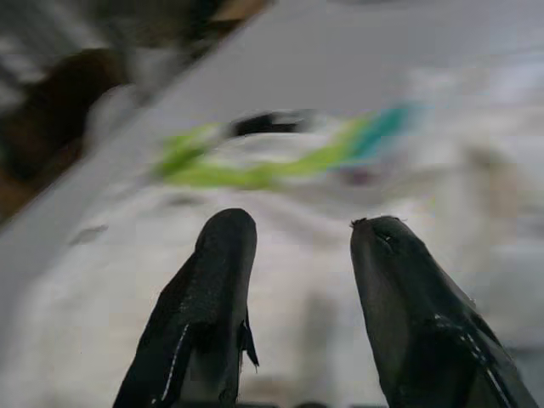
### Estimate depth: the point at (x=517, y=87).
It's roughly 0.222 m from the lens.

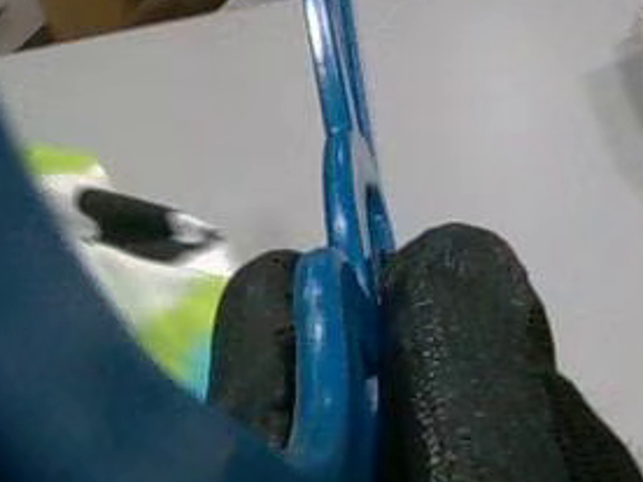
### Estimate depth: the point at (x=432, y=459).
It's roughly 0.063 m from the lens.

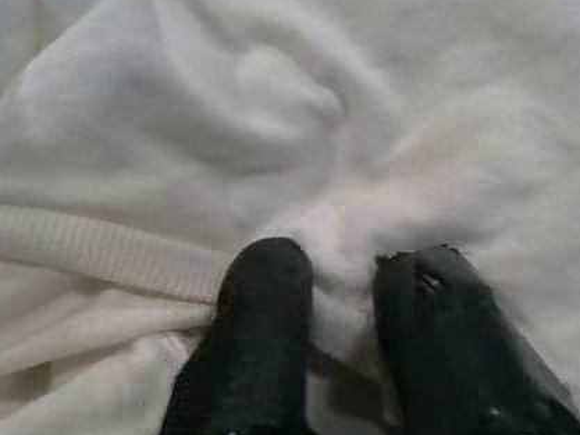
### Estimate depth: the point at (x=70, y=189).
It's roughly 0.091 m from the lens.

